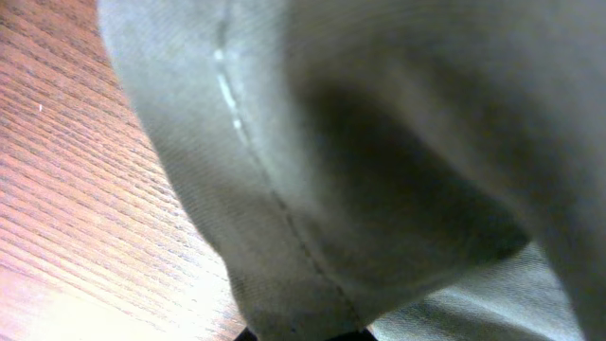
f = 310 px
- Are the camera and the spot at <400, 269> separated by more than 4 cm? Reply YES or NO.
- YES.
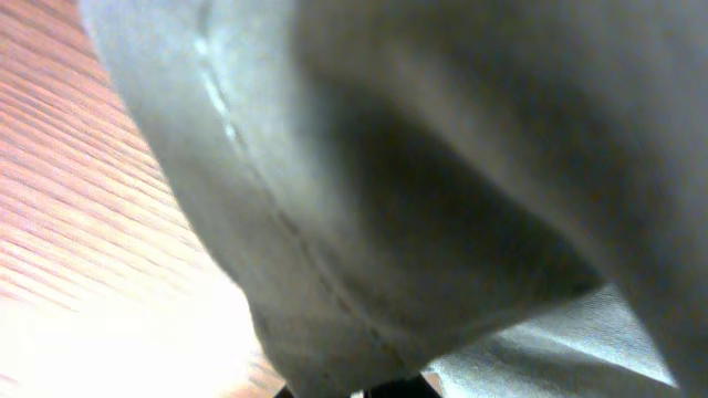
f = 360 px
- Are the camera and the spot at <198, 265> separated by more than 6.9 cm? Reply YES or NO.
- YES.
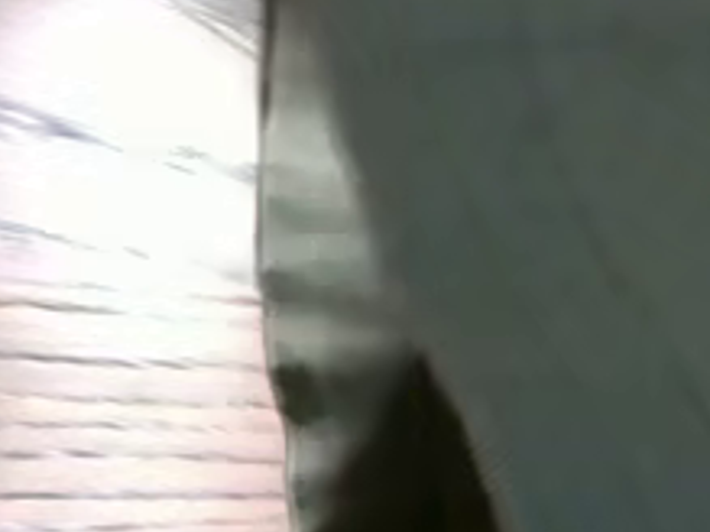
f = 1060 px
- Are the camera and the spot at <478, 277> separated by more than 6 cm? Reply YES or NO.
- YES.
